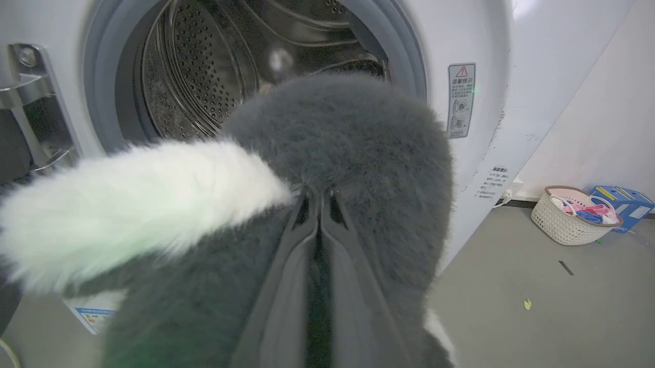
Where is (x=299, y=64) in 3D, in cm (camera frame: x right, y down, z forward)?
(-4.9, -26.5, 57.8)

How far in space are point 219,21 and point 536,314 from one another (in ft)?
3.78

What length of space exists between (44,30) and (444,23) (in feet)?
1.09

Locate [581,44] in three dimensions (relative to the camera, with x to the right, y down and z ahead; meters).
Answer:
(0.240, -0.123, 0.209)

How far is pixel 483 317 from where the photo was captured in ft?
2.20

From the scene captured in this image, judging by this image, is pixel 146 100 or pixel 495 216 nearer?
pixel 146 100

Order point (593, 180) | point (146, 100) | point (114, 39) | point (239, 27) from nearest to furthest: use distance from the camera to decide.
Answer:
1. point (114, 39)
2. point (146, 100)
3. point (239, 27)
4. point (593, 180)

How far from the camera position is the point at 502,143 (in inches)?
10.49

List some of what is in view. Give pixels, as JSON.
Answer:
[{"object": "plush laundry", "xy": [358, 138]}]

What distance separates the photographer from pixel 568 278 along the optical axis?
84.1 cm

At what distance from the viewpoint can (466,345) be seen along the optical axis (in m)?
0.60

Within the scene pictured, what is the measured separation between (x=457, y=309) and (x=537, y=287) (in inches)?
14.15

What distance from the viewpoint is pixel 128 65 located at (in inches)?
8.89

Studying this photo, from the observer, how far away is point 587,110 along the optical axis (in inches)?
34.51

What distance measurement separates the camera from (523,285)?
2.576 ft

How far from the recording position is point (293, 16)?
1.685ft

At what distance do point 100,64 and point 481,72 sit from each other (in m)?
0.35

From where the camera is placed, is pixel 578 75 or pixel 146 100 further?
pixel 146 100
